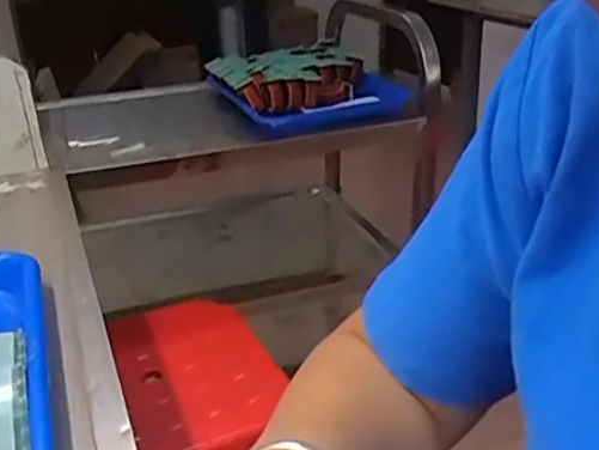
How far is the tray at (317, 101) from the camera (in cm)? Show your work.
Opposite edges: (204, 65), (411, 95)
True size ≈ 33.8 cm
Size in pixels = √((411 - 204)² + (95 - 65)²) = 209 px
Focal length ≈ 680 px
Distance from the camera = focal length × true size / size in pixels = 680 × 33.8 / 209 = 110.0 cm
